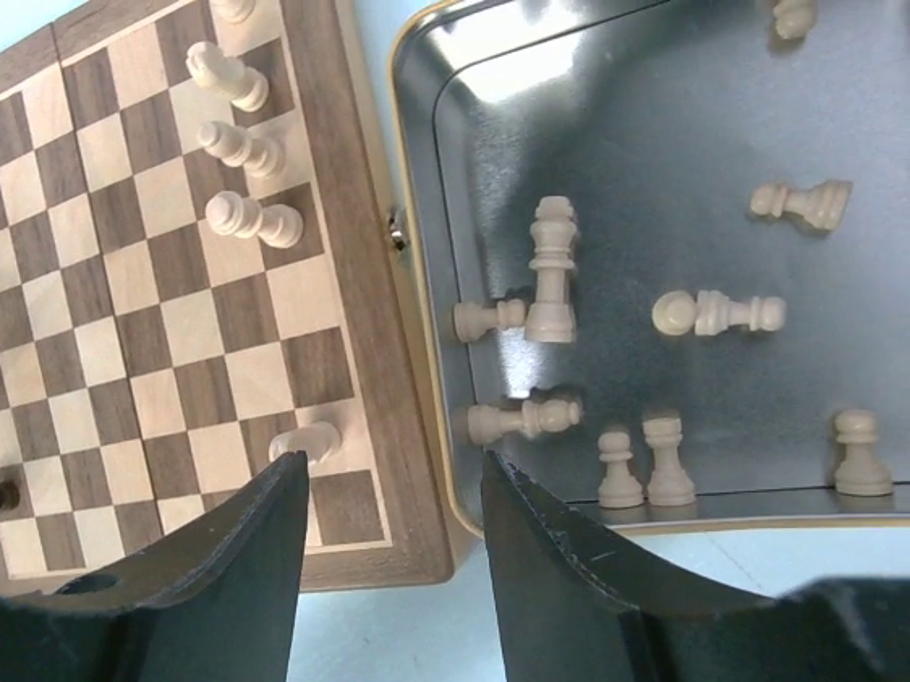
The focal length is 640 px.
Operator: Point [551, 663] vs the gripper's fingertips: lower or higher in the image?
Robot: Point [551, 663] is lower in the image.
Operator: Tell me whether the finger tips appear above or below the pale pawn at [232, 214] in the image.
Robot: The finger tips appear below the pale pawn at [232, 214] in the image.
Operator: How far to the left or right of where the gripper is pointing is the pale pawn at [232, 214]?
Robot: It's 5.8 centimetres to the left.
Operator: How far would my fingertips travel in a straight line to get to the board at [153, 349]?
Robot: approx 19.3 centimetres
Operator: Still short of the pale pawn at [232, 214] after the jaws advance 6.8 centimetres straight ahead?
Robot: yes
